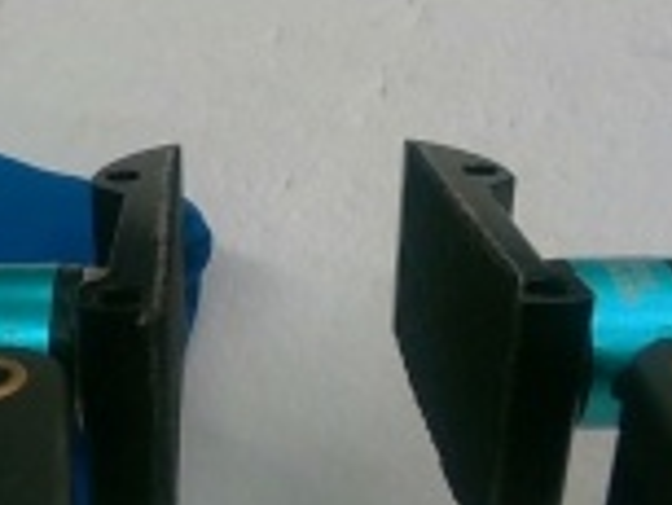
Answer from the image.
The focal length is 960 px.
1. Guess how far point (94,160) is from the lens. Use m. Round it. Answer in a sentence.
From the lens, point (94,160) is about 0.18m away.
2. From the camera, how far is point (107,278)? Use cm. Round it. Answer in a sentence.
Point (107,278) has a depth from the camera of 8cm.
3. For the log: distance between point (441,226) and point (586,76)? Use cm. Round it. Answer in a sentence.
The Euclidean distance from point (441,226) to point (586,76) measures 9cm.
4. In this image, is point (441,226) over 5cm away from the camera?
Yes.
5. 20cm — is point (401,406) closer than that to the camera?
Yes.
